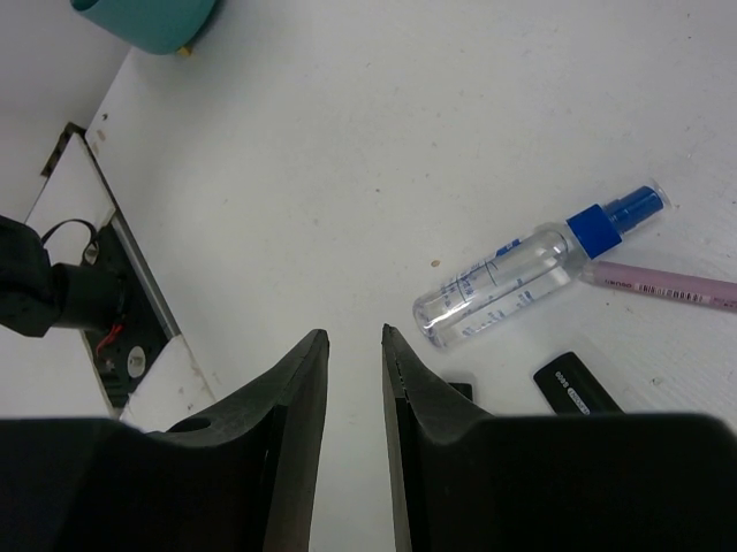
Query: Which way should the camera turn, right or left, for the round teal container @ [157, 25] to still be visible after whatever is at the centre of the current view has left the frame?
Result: Left.
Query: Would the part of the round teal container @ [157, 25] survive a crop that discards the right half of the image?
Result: Yes.
